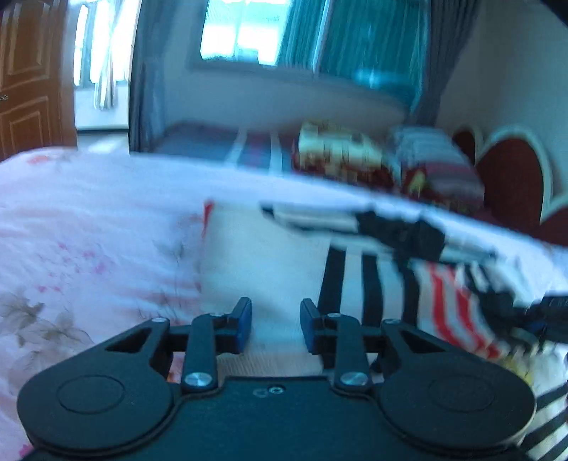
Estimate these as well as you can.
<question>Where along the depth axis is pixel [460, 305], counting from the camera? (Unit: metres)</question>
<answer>approximately 0.216 metres</answer>
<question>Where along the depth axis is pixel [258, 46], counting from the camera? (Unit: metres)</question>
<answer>approximately 1.398 metres</answer>
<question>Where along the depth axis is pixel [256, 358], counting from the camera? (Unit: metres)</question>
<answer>approximately 0.143 metres</answer>
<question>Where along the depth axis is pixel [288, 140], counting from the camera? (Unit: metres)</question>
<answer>approximately 1.467 metres</answer>
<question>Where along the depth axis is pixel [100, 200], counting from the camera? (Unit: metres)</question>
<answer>approximately 0.255 metres</answer>
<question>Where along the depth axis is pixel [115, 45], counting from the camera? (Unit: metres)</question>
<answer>approximately 2.062 metres</answer>
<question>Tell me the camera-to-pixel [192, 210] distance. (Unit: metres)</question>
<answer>approximately 0.276 metres</answer>
